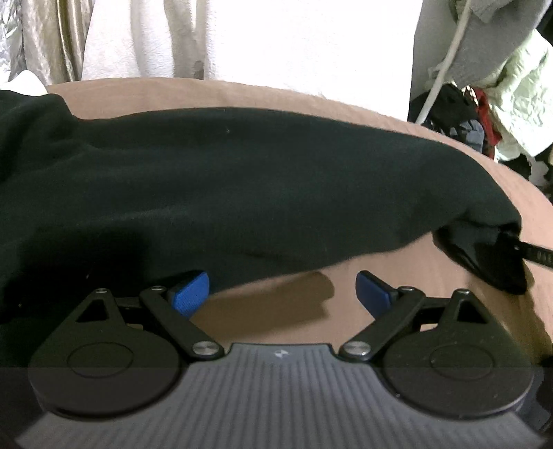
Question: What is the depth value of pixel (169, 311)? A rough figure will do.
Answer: I'd say 3 inches.

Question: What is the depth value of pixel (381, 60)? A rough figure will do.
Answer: I'd say 17 inches.

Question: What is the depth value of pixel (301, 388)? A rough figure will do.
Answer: I'd say 2 inches.

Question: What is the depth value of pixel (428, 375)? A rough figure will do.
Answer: I'd say 2 inches.

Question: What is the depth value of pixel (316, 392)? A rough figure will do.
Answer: I'd say 2 inches.

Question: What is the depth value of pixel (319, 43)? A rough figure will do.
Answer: I'd say 16 inches.

